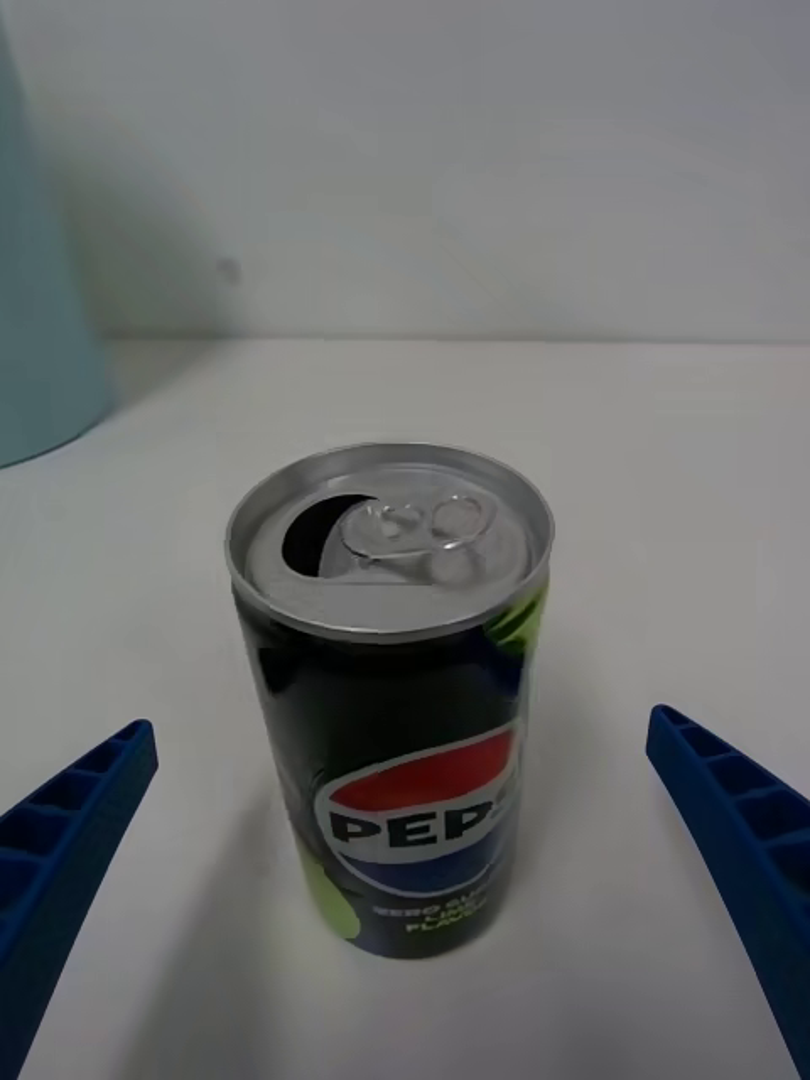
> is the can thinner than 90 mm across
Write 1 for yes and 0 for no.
1
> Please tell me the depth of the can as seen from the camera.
about 93 mm
